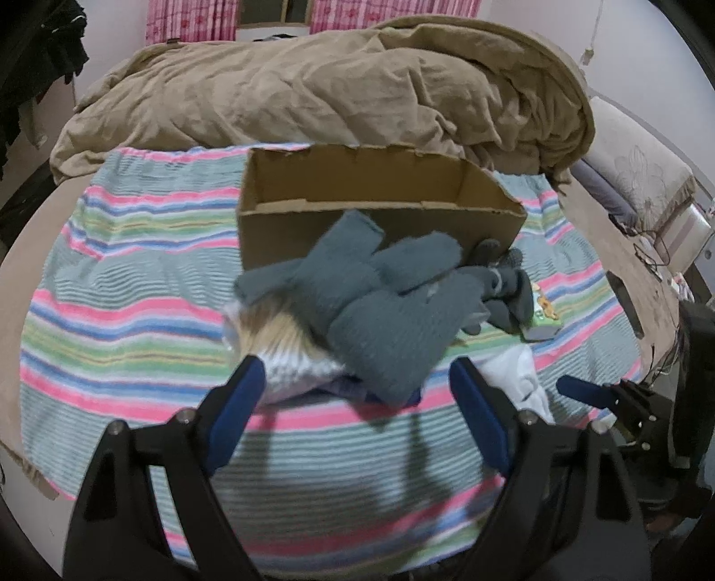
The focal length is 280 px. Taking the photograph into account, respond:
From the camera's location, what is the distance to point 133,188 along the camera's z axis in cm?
25.2

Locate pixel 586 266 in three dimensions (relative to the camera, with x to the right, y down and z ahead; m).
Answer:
(0.373, -0.038, 0.327)

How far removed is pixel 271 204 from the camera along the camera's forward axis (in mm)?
271

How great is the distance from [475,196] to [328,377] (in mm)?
269

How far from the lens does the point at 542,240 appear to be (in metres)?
0.345

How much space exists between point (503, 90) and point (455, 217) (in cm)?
40.1

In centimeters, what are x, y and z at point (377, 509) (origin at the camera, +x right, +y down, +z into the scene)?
(1.3, 13.6, 12.9)

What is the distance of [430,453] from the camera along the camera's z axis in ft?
0.499

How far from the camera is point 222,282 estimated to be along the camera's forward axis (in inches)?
8.10

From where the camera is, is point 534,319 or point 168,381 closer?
point 168,381

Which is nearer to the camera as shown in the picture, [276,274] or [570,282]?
[276,274]

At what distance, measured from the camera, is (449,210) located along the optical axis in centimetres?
19.2

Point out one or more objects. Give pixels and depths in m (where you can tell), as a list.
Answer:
- striped towel [125, 277]: 0.183 m
- open cardboard box [371, 206]
- tan duvet [313, 85]: 0.339 m
- clear snack packet [268, 331]

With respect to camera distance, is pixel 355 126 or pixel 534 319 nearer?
pixel 534 319

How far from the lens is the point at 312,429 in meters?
0.147

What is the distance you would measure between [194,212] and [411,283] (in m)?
0.260

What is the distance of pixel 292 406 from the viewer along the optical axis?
0.153m

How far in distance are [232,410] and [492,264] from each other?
269 millimetres
